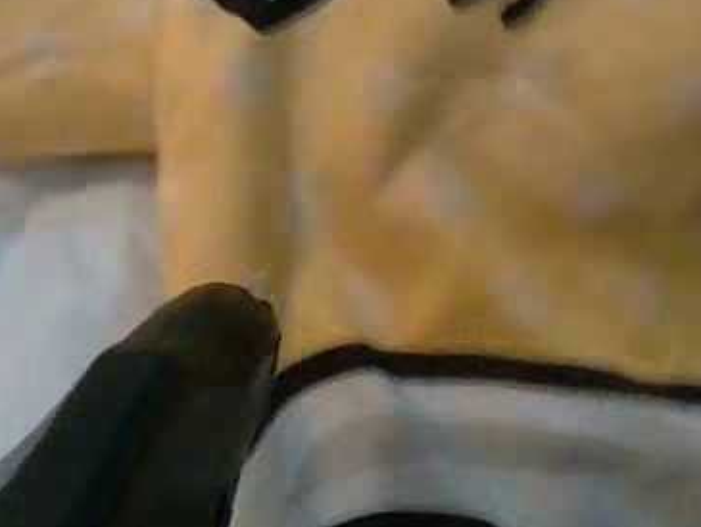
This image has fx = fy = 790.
Out of point column 73, row 110 and point column 481, row 306, closest to the camera is point column 481, row 306.
The depth of point column 646, row 279 is 14.1 cm.
Between point column 6, row 145 and point column 433, row 143, the greater distance from the camera belongs to point column 6, row 145.
Looking through the camera, point column 573, row 77 is about 13.1 cm away.
The z-distance from the camera to point column 555, row 93 is 13.2 cm.
